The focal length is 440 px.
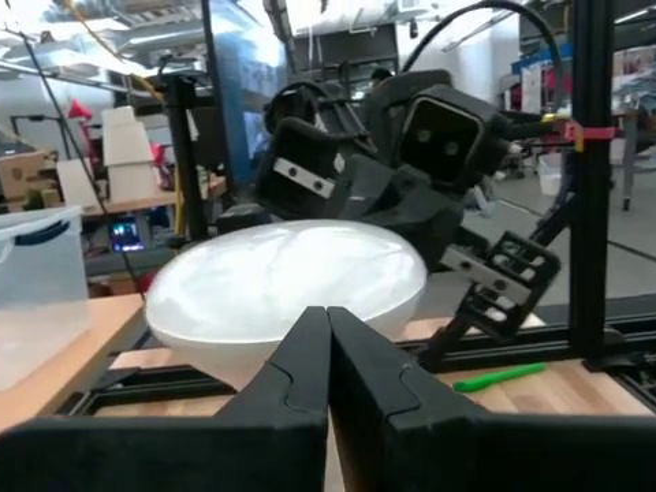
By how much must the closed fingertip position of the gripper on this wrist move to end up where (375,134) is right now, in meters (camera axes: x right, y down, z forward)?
(0.037, -0.111, 0.257)

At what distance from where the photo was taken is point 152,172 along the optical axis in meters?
2.143

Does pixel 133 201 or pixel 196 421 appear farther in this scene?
pixel 133 201

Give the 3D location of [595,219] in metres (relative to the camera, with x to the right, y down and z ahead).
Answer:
(0.337, -0.034, 0.586)

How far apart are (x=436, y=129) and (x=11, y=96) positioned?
19.735ft

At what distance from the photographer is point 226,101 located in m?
0.894

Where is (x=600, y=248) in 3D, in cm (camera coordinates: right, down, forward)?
(34.6, 0.3, 59.1)

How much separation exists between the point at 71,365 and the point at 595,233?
835mm

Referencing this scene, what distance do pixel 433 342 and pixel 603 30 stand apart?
0.432 m

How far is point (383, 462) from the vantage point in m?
0.064

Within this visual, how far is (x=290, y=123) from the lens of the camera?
0.313m

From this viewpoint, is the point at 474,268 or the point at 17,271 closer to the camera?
the point at 474,268

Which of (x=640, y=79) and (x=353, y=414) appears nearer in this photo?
(x=353, y=414)

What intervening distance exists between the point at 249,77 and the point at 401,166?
0.855 metres

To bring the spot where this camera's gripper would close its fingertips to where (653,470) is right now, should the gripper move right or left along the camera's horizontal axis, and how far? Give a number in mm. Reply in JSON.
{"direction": "right", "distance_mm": 26}

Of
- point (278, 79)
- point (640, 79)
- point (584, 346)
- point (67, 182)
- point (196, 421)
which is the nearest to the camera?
point (196, 421)

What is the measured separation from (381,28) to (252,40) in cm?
498.6

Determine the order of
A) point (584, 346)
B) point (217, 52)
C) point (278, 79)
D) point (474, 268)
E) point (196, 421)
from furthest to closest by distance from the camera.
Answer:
point (278, 79)
point (217, 52)
point (584, 346)
point (474, 268)
point (196, 421)

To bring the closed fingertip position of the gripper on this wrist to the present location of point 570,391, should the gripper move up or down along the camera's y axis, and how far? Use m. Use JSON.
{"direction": "down", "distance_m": 0.160}

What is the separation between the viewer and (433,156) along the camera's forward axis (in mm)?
297

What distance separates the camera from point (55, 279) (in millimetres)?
764

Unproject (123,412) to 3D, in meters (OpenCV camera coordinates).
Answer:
(-0.296, 0.240, 0.612)

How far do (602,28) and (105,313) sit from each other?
102.0cm

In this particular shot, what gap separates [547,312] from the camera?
765 millimetres

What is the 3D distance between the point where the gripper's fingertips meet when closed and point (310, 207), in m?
0.213

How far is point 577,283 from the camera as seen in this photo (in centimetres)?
61.0

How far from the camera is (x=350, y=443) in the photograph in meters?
0.081
